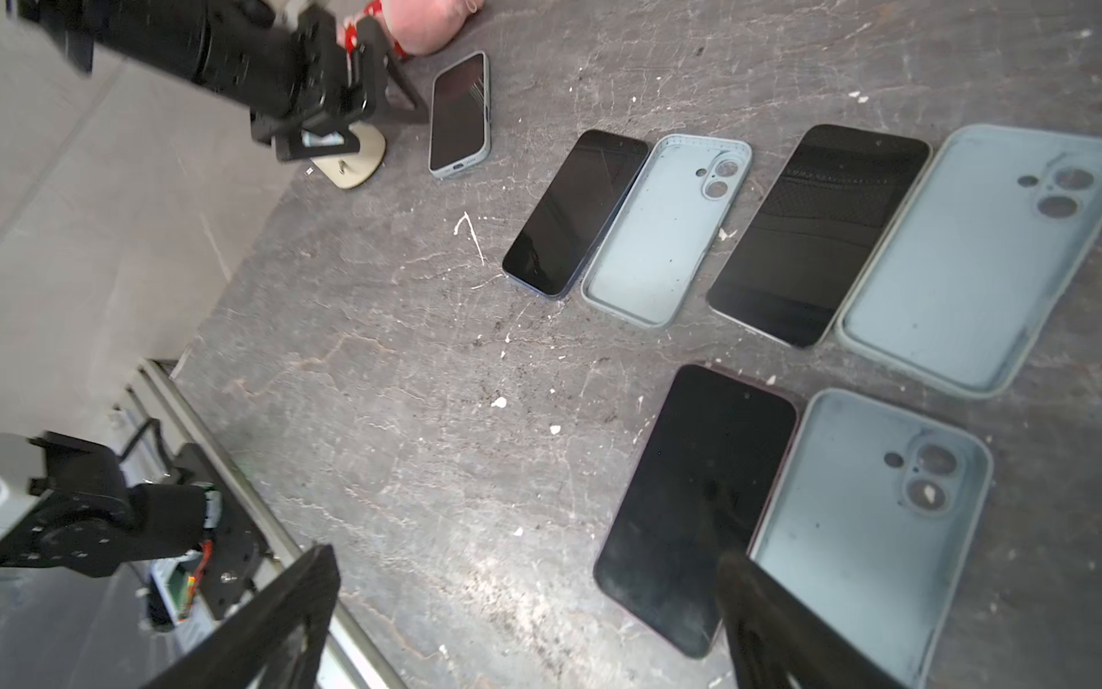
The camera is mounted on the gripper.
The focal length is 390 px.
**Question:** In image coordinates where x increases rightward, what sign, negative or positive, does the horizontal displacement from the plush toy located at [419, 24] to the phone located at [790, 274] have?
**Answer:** Positive.

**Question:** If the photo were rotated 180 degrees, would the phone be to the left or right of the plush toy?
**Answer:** Left.

